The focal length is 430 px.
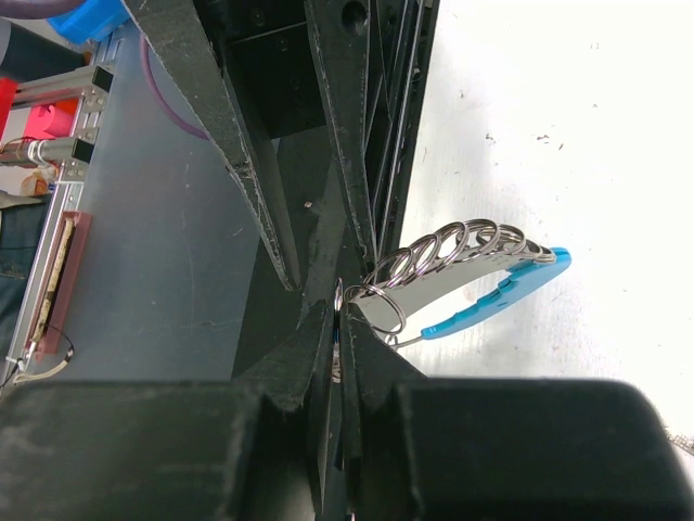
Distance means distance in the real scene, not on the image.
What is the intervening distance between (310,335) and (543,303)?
261mm

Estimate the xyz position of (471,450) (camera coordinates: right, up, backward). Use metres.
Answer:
(0.009, -0.014, -0.030)

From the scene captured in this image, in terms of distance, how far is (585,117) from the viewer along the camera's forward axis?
0.330 meters

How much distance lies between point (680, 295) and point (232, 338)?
0.383 meters

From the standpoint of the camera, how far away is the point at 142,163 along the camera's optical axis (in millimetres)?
588

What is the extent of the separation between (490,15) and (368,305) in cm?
36.2

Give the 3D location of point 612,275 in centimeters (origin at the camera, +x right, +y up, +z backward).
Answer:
(18.9, -1.1, -29.9)

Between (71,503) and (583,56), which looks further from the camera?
(583,56)

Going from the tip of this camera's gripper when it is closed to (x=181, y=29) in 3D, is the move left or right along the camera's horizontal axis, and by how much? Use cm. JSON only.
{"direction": "left", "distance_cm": 4.6}

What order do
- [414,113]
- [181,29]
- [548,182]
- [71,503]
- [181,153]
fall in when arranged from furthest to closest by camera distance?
[181,153] → [414,113] → [548,182] → [181,29] → [71,503]

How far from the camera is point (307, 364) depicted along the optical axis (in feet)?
0.292

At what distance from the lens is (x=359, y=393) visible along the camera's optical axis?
0.072 m

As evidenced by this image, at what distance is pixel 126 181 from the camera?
596 millimetres

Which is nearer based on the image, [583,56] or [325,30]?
[325,30]

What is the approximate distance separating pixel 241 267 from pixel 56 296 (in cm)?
30.2

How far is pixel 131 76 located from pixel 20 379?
0.469 metres

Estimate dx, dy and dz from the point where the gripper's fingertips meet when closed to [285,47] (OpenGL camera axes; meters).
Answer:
(-0.019, 0.096, -0.006)

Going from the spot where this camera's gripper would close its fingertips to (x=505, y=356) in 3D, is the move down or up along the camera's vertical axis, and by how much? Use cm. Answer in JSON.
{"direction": "down", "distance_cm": 5.5}

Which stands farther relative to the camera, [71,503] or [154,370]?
[154,370]

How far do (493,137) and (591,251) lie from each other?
123mm

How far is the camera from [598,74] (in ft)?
1.090

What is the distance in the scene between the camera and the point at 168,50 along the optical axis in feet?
0.417

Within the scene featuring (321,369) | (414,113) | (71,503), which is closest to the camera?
(71,503)

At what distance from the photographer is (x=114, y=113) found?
2.132 ft

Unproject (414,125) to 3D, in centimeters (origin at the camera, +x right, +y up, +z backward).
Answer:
(6.6, 12.5, -40.1)

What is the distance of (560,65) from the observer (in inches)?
13.69

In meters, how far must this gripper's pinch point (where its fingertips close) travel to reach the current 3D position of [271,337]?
0.289
